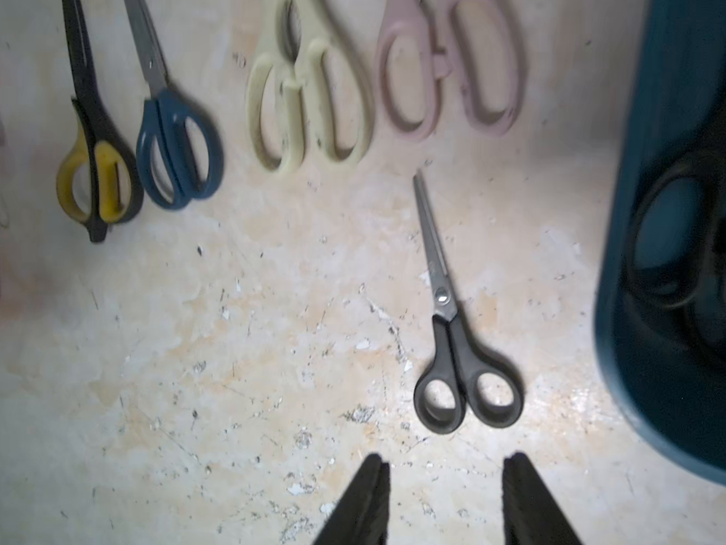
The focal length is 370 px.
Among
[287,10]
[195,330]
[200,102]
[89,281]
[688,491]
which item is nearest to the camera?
[688,491]

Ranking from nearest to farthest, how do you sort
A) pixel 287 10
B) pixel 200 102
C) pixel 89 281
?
1. pixel 287 10
2. pixel 200 102
3. pixel 89 281

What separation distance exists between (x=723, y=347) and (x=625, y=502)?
9.6 cm

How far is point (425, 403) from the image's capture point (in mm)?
221

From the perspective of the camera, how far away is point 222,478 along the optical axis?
0.32 metres

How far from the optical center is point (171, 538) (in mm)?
368

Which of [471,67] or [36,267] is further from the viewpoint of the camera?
[36,267]

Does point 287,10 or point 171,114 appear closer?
point 287,10

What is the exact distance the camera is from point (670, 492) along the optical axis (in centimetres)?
16.4

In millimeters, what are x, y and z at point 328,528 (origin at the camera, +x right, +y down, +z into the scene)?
(-6, 44, 70)

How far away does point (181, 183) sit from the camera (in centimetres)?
26.7

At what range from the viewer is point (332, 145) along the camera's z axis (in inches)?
8.35

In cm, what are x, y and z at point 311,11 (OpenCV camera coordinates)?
(-2.5, -12.9, 19.9)

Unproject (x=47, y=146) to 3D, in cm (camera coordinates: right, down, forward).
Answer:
(-24.6, -9.4, 33.9)

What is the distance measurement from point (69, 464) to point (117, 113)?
0.33 meters

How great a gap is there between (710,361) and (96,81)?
1.343ft

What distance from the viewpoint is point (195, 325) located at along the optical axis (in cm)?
30.1

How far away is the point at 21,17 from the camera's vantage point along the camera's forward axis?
1.059 feet

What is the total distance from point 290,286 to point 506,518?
0.624ft

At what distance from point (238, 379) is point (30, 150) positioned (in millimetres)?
250

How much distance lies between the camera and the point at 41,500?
459mm

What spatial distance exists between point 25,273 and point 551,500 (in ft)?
1.53

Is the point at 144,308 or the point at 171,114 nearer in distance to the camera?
the point at 171,114
